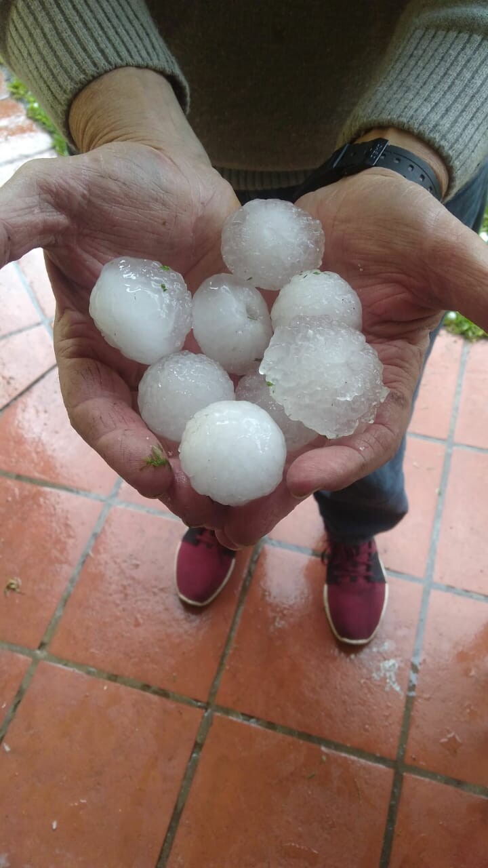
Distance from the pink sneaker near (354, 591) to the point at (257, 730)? 27 centimetres.
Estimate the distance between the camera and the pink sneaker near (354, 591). 146 centimetres.
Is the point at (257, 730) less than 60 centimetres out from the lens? No.
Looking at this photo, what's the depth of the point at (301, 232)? 112 centimetres.
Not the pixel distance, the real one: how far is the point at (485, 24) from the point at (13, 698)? 113 centimetres.
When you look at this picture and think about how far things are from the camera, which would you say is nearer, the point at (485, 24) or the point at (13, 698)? The point at (485, 24).
